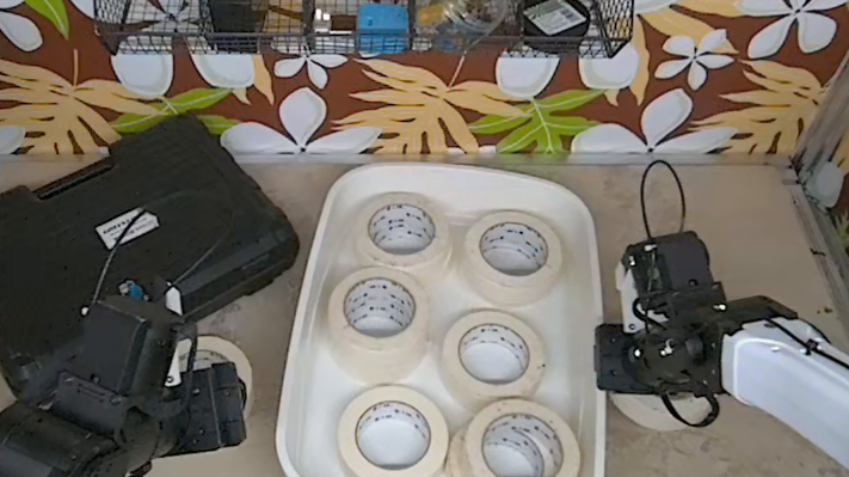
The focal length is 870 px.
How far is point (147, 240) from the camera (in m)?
1.060
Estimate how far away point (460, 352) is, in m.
1.000
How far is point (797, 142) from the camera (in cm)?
125.6
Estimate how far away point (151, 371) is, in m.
0.599
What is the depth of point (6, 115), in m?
1.227
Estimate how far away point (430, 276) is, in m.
1.043
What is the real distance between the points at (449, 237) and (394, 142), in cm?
24.7
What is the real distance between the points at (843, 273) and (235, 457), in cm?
84.5
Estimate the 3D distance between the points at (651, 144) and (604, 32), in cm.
33.4
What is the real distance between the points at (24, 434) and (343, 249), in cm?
61.1
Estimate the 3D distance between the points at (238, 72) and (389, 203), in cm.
27.7
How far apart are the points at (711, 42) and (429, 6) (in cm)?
42.0
